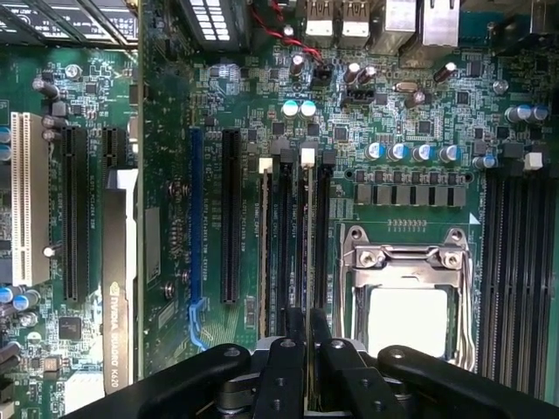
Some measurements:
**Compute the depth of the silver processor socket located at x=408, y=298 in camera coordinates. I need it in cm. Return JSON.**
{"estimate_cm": 18.4}

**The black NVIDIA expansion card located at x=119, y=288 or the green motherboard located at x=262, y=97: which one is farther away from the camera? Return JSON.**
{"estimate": "green motherboard"}

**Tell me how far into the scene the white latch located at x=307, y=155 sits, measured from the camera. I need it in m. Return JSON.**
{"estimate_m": 0.167}

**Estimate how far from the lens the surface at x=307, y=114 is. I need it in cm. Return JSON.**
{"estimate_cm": 17.6}

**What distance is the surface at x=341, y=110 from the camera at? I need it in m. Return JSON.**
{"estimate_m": 0.184}

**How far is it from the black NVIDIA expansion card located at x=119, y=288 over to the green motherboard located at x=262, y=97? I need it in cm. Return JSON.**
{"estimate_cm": 11.9}

